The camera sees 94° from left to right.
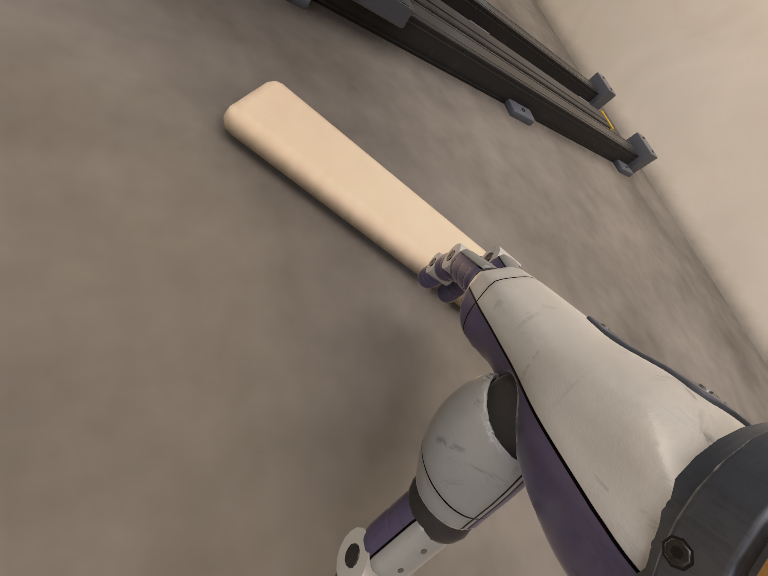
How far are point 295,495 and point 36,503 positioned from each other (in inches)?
3.80

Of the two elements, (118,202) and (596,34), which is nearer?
(118,202)

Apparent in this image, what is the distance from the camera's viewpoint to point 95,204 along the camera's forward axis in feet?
0.60

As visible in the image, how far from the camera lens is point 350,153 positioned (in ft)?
0.93

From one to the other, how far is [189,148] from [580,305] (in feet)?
1.40

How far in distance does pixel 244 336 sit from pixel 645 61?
1315 millimetres

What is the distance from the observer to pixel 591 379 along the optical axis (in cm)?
7.5

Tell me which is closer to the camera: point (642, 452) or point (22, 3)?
point (642, 452)

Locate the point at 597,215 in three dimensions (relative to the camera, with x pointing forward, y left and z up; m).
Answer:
(0.614, -0.362, 0.123)

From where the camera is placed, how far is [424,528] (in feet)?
0.36

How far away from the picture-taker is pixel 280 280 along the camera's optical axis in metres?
0.22

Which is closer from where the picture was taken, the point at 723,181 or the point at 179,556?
the point at 179,556

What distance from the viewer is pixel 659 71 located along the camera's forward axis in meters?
0.98

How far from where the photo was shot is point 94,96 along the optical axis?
0.21 meters

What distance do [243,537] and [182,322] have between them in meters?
0.10

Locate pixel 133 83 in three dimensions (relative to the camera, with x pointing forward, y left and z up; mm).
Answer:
(228, 158, 129)

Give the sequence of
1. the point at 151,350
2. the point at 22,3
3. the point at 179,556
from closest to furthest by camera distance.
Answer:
the point at 179,556, the point at 151,350, the point at 22,3

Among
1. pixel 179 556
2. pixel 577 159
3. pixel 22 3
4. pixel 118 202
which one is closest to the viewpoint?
pixel 179 556

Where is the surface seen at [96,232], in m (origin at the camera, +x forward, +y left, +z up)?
(0.179, 0.142, 0.027)

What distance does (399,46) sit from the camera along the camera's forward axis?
0.47m

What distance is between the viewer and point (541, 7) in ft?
4.16

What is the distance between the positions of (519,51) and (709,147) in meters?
0.55

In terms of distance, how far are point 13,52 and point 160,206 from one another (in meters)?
0.11
